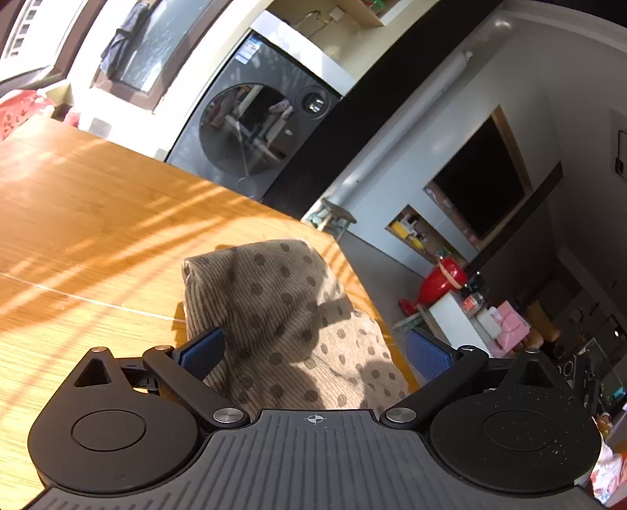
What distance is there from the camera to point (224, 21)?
1.02m

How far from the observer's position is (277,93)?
1297 mm

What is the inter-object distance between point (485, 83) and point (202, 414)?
2.86 metres

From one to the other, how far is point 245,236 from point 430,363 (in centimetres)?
32.0

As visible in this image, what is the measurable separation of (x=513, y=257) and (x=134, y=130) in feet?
16.56

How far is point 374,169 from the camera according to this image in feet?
7.32

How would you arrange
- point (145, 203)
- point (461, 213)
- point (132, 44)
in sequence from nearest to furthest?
1. point (145, 203)
2. point (132, 44)
3. point (461, 213)

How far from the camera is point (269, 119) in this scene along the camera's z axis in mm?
1380

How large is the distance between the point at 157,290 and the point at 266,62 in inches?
53.65

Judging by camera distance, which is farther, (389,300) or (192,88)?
(389,300)

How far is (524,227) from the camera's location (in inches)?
138.49

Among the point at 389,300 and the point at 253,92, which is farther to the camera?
the point at 389,300

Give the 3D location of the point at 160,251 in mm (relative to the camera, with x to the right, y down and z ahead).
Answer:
(-148, -7, 256)

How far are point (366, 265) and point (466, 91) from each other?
5.710ft

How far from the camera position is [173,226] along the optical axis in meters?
0.29

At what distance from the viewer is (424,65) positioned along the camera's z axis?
1.37m

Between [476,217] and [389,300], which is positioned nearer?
[389,300]

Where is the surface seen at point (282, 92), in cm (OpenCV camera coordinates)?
(-16.2, -83.0, 130.2)

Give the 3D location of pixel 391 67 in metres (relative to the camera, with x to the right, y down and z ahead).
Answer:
(0.430, -1.065, 1.351)

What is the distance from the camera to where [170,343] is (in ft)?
0.64

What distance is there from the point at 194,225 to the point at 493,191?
3.44 metres

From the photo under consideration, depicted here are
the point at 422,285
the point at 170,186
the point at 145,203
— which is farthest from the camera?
the point at 422,285

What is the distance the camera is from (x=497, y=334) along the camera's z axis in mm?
1747
